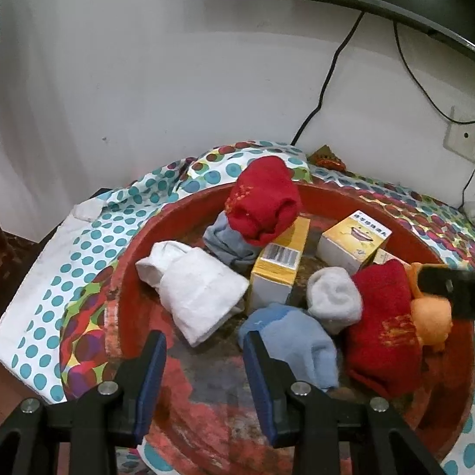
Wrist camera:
**Question:** To bring the camera into contact with one of the grey-blue sock at (230, 244) or the light blue sock at (291, 344), which needs less travel?
**Answer:** the light blue sock

**Question:** If the light blue sock at (291, 344) had been mistakenly moved to exactly where the white sock at (197, 292) is, which way would it need to go back in the image, left or right?
**Answer:** right

**Question:** Moving a pointer leftward across the image, is the light blue sock at (291, 344) reached after the white sock at (197, 292)?
**Answer:** no

